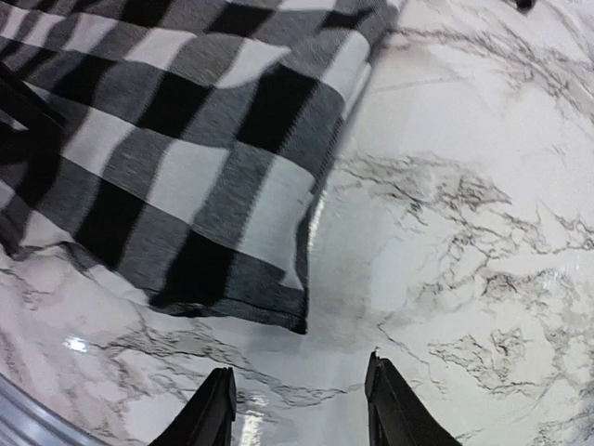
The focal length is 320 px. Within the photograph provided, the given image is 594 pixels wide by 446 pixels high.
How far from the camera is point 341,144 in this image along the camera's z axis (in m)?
0.17

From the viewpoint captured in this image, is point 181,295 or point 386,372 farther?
point 181,295

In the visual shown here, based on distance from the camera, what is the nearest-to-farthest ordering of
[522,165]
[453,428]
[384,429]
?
[384,429] → [453,428] → [522,165]

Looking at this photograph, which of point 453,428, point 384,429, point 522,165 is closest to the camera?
point 384,429

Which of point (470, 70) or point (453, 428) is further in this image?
point (470, 70)

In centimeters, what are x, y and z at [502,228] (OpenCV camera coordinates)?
(12.7, 0.5, 16.1)

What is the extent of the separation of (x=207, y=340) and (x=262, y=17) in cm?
20.2

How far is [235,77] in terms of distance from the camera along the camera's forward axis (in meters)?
0.17

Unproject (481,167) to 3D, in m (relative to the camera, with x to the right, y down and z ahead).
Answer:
(0.116, -0.032, 0.167)

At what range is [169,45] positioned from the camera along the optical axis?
0.595 ft

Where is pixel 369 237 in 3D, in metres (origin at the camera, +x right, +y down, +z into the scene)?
(0.042, 0.009, 0.164)

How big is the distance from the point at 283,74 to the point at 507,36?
18.8cm

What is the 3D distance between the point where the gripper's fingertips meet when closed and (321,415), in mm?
79

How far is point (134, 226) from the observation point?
0.527 ft

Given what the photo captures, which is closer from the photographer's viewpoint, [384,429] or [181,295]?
[384,429]

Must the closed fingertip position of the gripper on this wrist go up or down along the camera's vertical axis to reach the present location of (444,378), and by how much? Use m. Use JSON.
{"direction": "down", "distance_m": 0.036}

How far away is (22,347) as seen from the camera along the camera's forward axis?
0.527 ft

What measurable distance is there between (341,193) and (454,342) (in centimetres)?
10.5

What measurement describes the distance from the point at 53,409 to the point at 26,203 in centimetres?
14.4

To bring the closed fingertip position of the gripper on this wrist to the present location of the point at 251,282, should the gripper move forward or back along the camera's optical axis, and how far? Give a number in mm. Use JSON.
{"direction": "forward", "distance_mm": 62}

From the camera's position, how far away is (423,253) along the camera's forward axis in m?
0.16

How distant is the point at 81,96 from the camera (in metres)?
0.17

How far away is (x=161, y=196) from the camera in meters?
0.16

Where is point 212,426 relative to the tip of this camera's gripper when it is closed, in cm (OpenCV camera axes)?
(-2.0, 0.0, -2.6)

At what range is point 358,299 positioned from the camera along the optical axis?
159mm

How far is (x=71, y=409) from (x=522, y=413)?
296mm

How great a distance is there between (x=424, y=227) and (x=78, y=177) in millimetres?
205
